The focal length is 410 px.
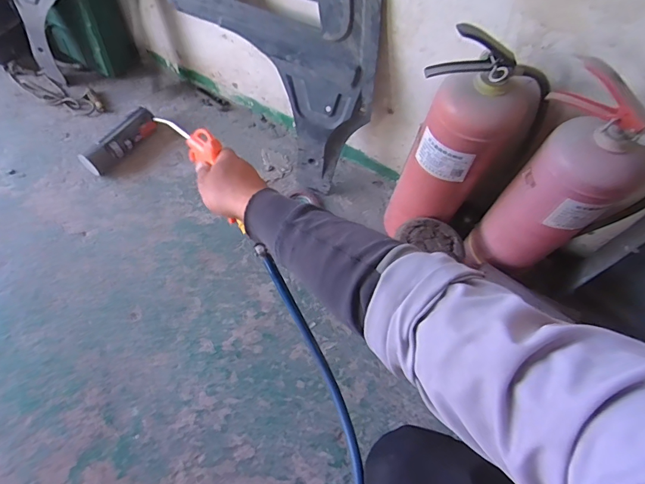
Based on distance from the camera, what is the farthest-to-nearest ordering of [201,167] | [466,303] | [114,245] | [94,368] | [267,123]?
[267,123] > [114,245] > [94,368] > [201,167] > [466,303]

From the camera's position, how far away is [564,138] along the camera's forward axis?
23.31 inches

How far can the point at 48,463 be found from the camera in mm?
661

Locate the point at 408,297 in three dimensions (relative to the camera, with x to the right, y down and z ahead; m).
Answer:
(0.072, 0.047, 0.357)

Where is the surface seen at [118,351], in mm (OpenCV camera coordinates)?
(-392, 209, 755)

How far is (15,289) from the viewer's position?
0.79m

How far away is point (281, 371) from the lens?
78.1cm

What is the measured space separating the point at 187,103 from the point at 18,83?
1.557 feet

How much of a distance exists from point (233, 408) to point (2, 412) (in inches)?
16.09

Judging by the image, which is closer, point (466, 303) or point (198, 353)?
point (466, 303)

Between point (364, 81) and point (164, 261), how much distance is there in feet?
1.77

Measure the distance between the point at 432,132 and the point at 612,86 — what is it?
221 mm

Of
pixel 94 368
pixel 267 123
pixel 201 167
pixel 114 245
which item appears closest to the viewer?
pixel 201 167

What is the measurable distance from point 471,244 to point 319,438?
47.2 centimetres

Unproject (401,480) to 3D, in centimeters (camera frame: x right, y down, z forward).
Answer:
(8.3, 25.4, 44.7)

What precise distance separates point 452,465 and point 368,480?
9.7 cm

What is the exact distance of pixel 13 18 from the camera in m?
1.01

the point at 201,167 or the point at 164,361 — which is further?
the point at 164,361

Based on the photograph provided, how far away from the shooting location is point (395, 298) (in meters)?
0.37

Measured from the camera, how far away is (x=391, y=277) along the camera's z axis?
0.37m

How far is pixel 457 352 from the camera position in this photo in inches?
12.01

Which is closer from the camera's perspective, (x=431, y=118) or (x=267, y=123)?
(x=431, y=118)

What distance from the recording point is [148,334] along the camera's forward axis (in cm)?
77.8
